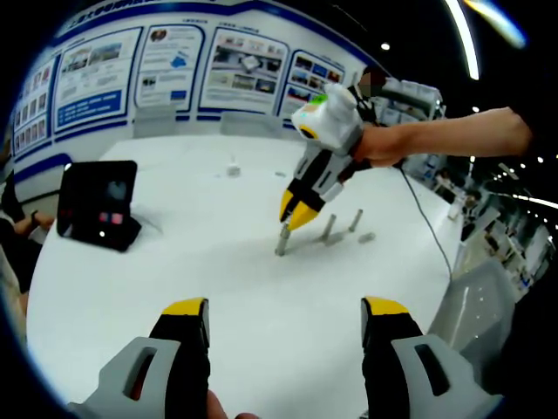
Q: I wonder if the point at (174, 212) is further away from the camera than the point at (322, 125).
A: yes
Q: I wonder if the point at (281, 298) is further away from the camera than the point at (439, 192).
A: no
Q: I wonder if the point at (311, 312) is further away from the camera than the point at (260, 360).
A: yes
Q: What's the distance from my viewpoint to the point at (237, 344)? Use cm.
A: 17
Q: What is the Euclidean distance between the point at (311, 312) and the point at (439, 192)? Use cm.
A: 578
